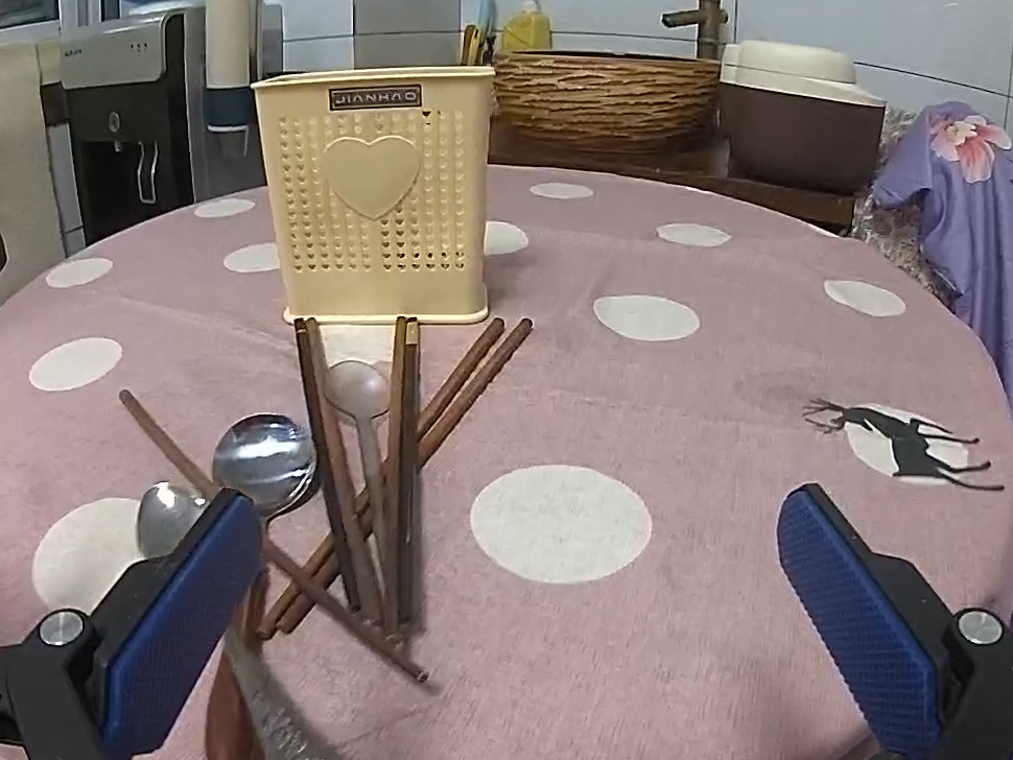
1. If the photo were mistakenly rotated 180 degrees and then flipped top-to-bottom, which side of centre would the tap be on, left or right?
left
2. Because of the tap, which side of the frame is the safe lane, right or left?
left
